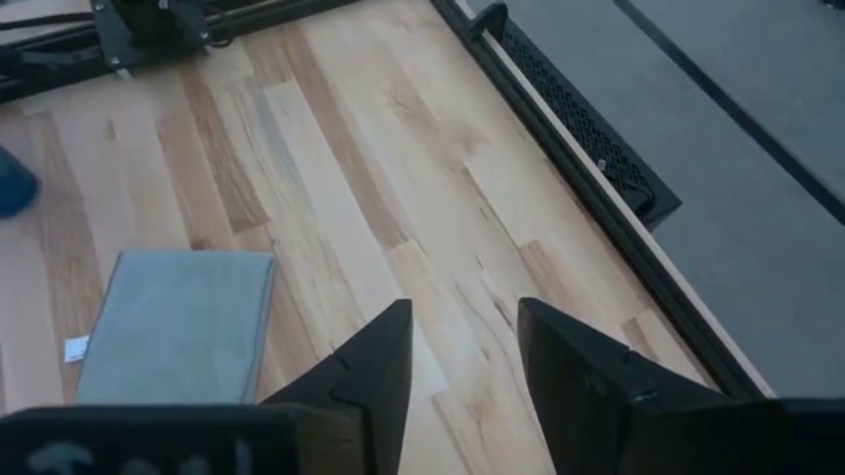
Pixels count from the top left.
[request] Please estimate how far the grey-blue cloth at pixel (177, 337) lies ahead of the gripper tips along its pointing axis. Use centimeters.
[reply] 23.4cm
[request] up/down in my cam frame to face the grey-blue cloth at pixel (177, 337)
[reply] Down
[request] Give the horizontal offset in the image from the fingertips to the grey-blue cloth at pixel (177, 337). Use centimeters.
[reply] 23.5cm to the left
